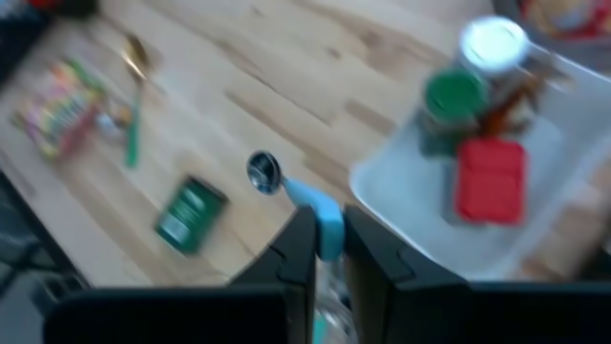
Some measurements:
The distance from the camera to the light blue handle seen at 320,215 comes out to 9.8cm.
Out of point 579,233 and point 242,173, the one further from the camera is point 242,173.
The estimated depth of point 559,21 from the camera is 29.9cm.
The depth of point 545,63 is 22.8cm.
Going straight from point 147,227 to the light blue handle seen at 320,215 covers 39.0cm.
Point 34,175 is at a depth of 49.8cm.
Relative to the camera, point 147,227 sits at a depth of 41.6cm.
